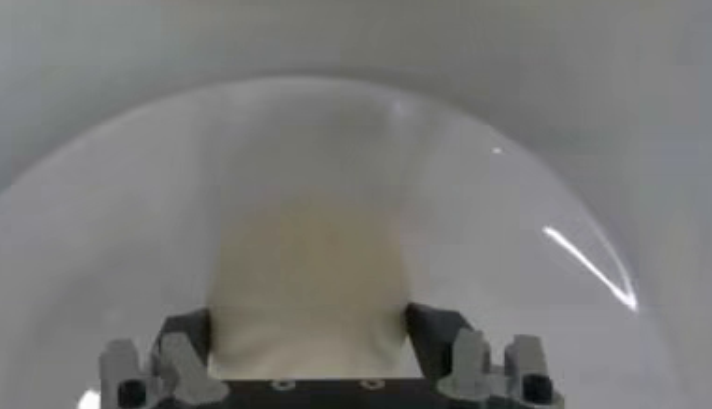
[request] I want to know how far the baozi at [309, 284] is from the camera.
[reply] roughly 22.7 cm
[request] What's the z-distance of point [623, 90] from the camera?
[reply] roughly 29.7 cm
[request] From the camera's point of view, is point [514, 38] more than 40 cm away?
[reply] no
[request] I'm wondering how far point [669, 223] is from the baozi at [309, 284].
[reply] roughly 18.0 cm
